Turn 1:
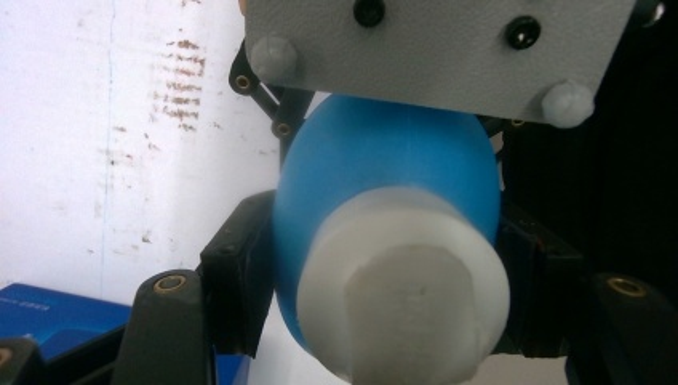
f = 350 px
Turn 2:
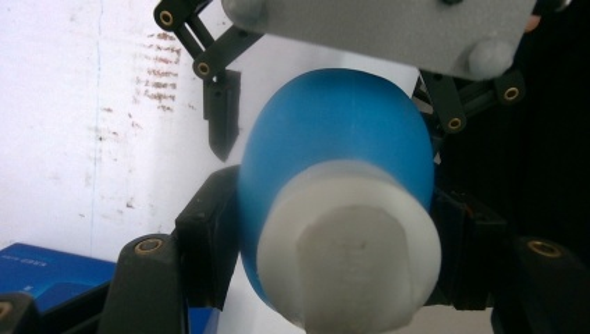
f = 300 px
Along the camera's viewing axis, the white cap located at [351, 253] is 50 mm out.
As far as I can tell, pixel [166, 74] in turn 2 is 292 mm from the camera.
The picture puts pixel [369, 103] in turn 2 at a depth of 78 mm.
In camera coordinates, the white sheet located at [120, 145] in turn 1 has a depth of 305 mm.
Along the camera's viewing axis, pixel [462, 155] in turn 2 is 396 mm out.
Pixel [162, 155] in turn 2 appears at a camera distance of 313 mm.
